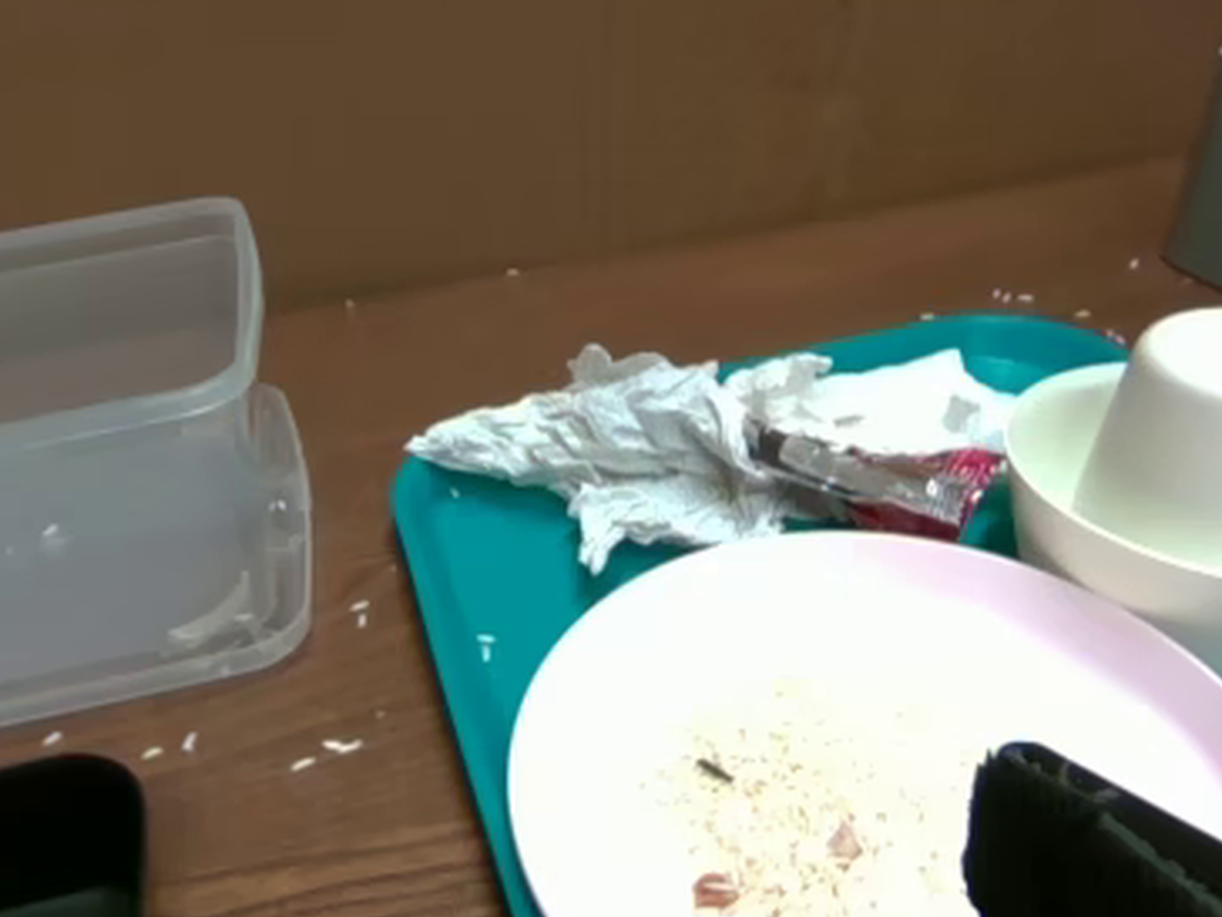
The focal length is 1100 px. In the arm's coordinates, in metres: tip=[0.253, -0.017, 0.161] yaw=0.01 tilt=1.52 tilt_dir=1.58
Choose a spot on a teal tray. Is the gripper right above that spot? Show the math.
Teal tray: at (505, 586)
Going straight down, the gripper lands: below the picture
Error right in the picture: about 0.000 m
Error up in the picture: about 0.233 m
Picture right, in the arm's axes = (cos(yaw), sin(yaw)) = (cos(0.01), sin(0.01)) = (1.000, 0.010)
Picture up, in the arm's axes = (-sin(yaw), cos(yaw)) = (-0.010, 1.000)
Move = error right * picture right + error up * picture up = 0.000 * (1.000, 0.010) + 0.233 * (-0.010, 1.000) = (-0.002, 0.233) m
Target = tip + move = (0.253, -0.017) + (-0.002, 0.233) = (0.251, 0.216) m
Length of the move = sqrt((-0.002)^2 + 0.233^2) = 0.233 m
Lined up (within 0.02 m)? 0.233 >= 0.02, so no
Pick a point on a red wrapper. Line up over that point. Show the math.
Red wrapper: at (908, 495)
Going straight down, the gripper lands: below the picture
Error right in the picture: about 0.130 m
Error up in the picture: about 0.220 m
Picture right, in the arm's axes = (cos(yaw), sin(yaw)) = (cos(0.01), sin(0.01)) = (1.000, 0.010)
Picture up, in the arm's axes = (-sin(yaw), cos(yaw)) = (-0.010, 1.000)
Move = error right * picture right + error up * picture up = 0.130 * (1.000, 0.010) + 0.220 * (-0.010, 1.000) = (0.128, 0.221) m
Target = tip + move = (0.253, -0.017) + (0.128, 0.221) = (0.381, 0.204) m
Length of the move = sqrt(0.128^2 + 0.221^2) = 0.255 m
Lined up before the move (within 0.02 m)? 0.255 >= 0.02, so no
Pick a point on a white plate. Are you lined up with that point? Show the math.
White plate: at (827, 602)
Going straight down, the gripper lands: below the picture
Error right in the picture: about 0.098 m
Error up in the picture: about 0.193 m
Picture right, in the arm's axes = (cos(yaw), sin(yaw)) = (cos(0.01), sin(0.01)) = (1.000, 0.010)
Picture up, in the arm's axes = (-sin(yaw), cos(yaw)) = (-0.010, 1.000)
Move = error right * picture right + error up * picture up = 0.098 * (1.000, 0.010) + 0.193 * (-0.010, 1.000) = (0.096, 0.194) m
Target = tip + move = (0.253, -0.017) + (0.096, 0.194) = (0.349, 0.177) m
Length of the move = sqrt(0.096^2 + 0.194^2) = 0.216 m
Lined up (within 0.02 m)? 0.216 >= 0.02, so no
